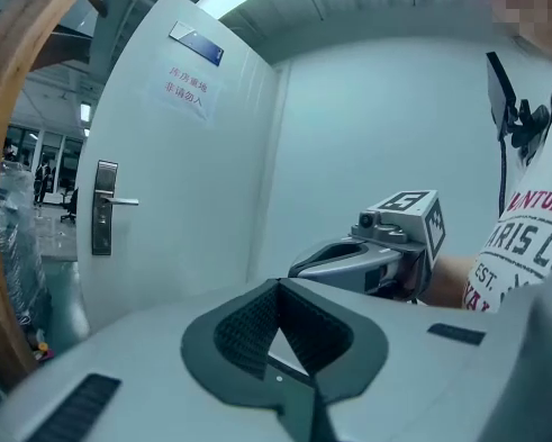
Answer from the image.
3D distance between the small paper sign seen at column 186, row 90 and the spot at pixel column 406, row 181 - 36 in
3D distance between the spot at pixel column 165, row 104 and the spot at pixel column 289, row 142 - 23 in
3D distance between the spot at pixel column 388, row 277 and the spot at pixel column 422, row 285 - 2 in
3D distance between the spot at pixel column 313, row 172 and the spot at pixel column 367, row 150 - 11 in
closest between the spot at pixel column 406, row 181 and the small paper sign seen at column 186, row 90 - The small paper sign seen at column 186, row 90
distance camera to the spot at pixel column 388, row 277 - 6 in
the spot at pixel column 313, row 172 range from camera - 30 in
farthest of the spot at pixel column 165, row 104 and the spot at pixel column 289, row 142 - The spot at pixel column 289, row 142
